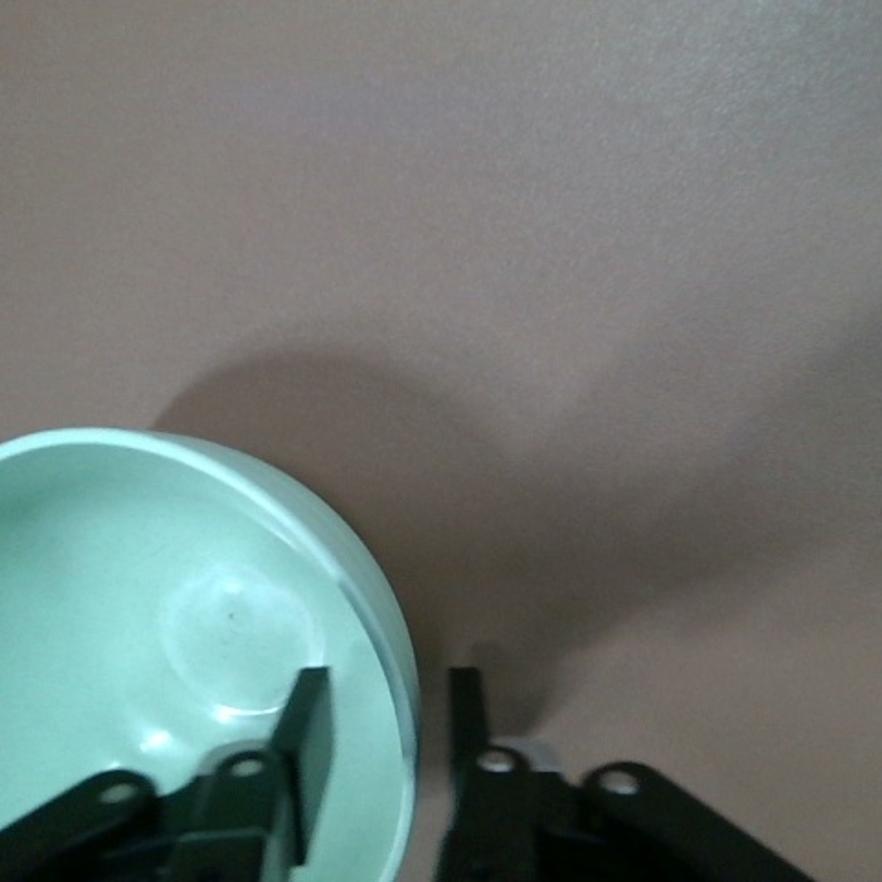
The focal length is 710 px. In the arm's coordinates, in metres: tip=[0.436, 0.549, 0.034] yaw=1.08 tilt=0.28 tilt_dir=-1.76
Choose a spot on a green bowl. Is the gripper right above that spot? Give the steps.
Green bowl: at (107, 598)
Spot straight below the gripper: (428, 637)
Gap right in the picture ≈ -0.083 m
Gap up in the picture ≈ 0.013 m
Picture right, in the arm's axes = (cos(yaw), sin(yaw)) = (cos(1.08), sin(1.08)) = (0.471, 0.882)
Picture up, in the arm's axes = (-sin(yaw), cos(yaw)) = (-0.882, 0.471)
Move = gap right · picture right + gap up · picture up = -0.083 · (0.471, 0.882) + 0.013 · (-0.882, 0.471) = (-0.051, -0.067) m
New position = tip + move = (0.436, 0.549) + (-0.051, -0.067) = (0.385, 0.482) m
Distance to move = √((-0.051)² + (-0.067)²) = 0.084 m
Lined up (within 0.02 m)? 0.084 ≥ 0.02, so no
